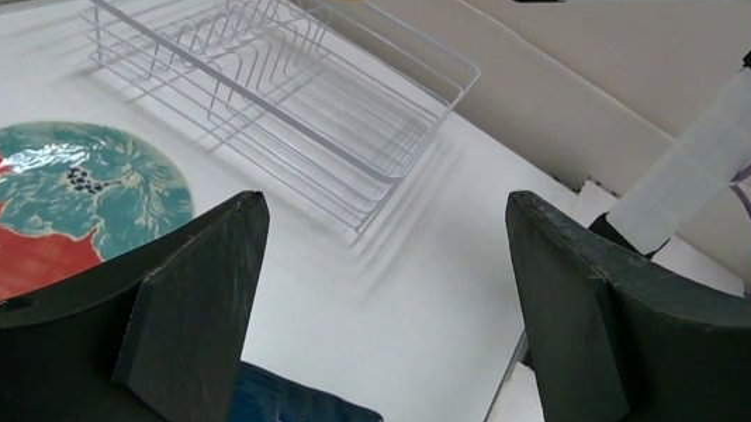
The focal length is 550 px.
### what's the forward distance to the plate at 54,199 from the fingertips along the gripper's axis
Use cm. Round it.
18 cm

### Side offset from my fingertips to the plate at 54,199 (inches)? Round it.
12 in left

